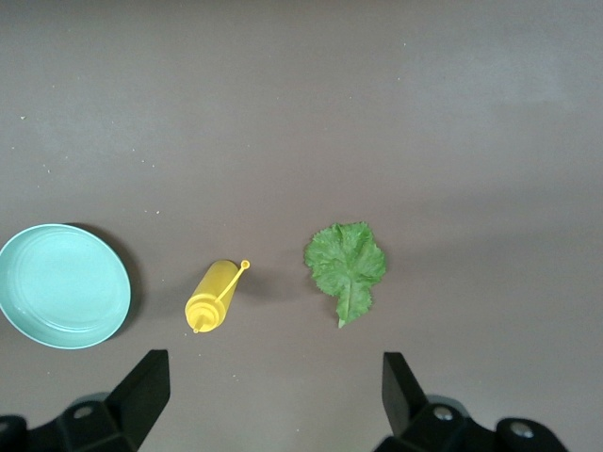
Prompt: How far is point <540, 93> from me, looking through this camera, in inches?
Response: The depth is 20.7 inches.

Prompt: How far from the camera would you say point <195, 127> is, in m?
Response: Its depth is about 0.520 meters.

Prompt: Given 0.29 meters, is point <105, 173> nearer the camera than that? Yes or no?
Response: no

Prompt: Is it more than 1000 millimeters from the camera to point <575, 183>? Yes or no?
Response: no

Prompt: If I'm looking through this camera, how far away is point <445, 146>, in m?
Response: It's 0.537 meters away.

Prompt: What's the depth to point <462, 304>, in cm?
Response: It's about 59.1 centimeters away.

